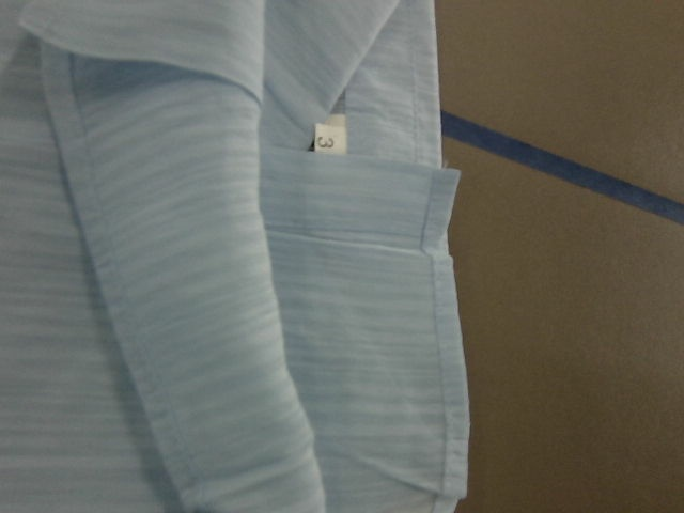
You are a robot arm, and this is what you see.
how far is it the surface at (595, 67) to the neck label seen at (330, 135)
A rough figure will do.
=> 14 centimeters
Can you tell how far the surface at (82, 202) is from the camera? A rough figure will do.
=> 14 centimeters
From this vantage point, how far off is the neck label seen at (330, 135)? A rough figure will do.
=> 18 centimeters
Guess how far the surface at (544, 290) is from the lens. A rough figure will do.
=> 20 centimeters
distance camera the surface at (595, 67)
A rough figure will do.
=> 23 centimeters
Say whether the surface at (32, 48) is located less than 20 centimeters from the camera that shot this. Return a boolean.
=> true
